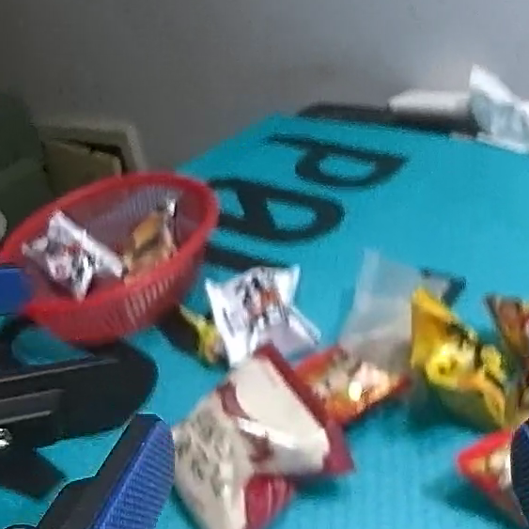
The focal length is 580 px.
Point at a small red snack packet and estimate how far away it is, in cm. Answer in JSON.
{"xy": [258, 435], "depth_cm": 25.1}
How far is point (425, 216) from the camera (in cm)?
47.5
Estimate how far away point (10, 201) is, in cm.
106.7
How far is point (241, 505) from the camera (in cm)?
24.1
